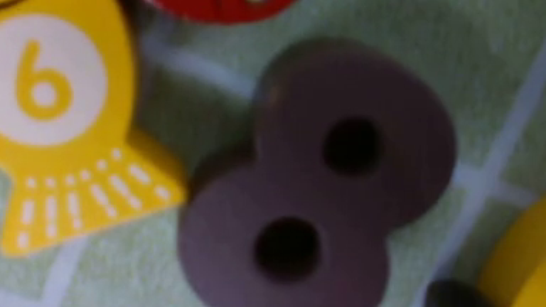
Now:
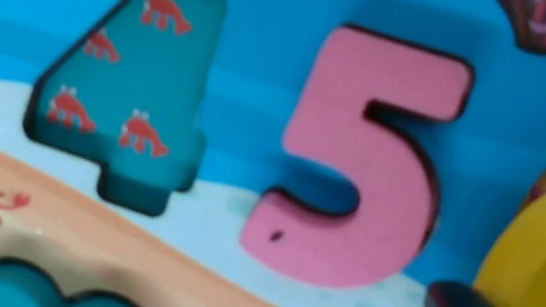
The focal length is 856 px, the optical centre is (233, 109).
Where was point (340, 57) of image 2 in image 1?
out of view
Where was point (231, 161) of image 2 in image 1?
out of view
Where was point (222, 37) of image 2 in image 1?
out of view
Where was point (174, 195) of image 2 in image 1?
out of view
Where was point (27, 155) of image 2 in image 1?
out of view
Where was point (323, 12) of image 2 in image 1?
out of view
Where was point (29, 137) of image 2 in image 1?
out of view
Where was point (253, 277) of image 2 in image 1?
out of view
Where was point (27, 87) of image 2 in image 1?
out of view
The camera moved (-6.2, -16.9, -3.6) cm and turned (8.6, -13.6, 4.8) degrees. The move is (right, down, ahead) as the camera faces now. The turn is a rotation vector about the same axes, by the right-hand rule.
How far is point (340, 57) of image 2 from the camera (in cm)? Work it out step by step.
Same point in image 1: out of view, so can't triangulate
Depth by eye ~ 12.8 cm
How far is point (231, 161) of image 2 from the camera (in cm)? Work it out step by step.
Same point in image 1: out of view, so can't triangulate
Depth by eye ~ 13.7 cm
